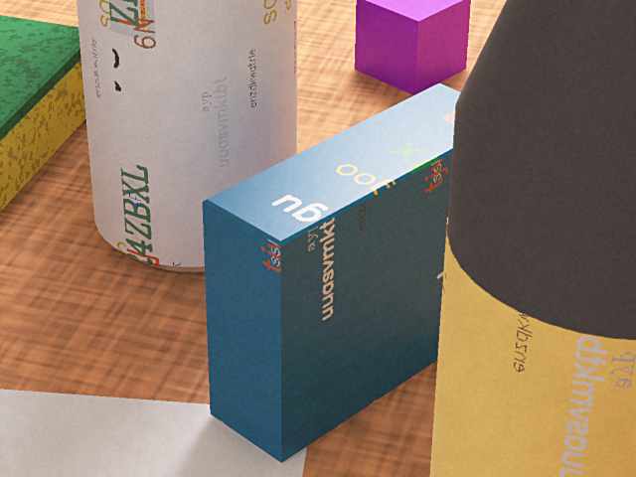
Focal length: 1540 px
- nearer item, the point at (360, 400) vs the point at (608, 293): The point at (608, 293).
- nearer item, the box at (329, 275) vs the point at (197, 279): The box at (329, 275).
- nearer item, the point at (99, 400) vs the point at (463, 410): The point at (463, 410).
